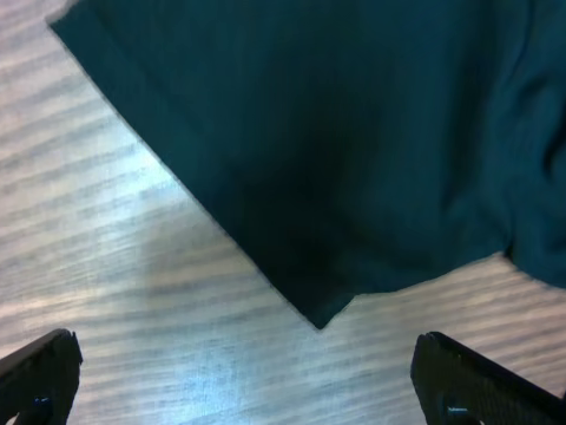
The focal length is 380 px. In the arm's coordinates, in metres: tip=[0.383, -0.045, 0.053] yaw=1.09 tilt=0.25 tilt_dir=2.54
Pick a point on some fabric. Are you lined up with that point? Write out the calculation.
Fabric: pixel (388, 133)
Going straight down, the gripper lands at: (241, 269)
Offset right in the picture ≈ 0.056 m
Offset up in the picture ≈ 0.054 m
Picture right, in the arm's axes = (cos(yaw), sin(yaw)) = (cos(1.09), sin(1.09)) = (0.462, 0.887)
Picture up, in the arm's axes = (-sin(yaw), cos(yaw)) = (-0.887, 0.462)
Move = offset right × picture right + offset up × picture up = 0.056 × (0.462, 0.887) + 0.054 × (-0.887, 0.462) = (-0.022, 0.075) m
Goal = tip + move = (0.383, -0.045) + (-0.022, 0.075) = (0.361, 0.030) m
Length of the move = √((-0.022)² + 0.075²) = 0.078 m
Lined up (within 0.02 m)? 0.078 ≥ 0.02, so no
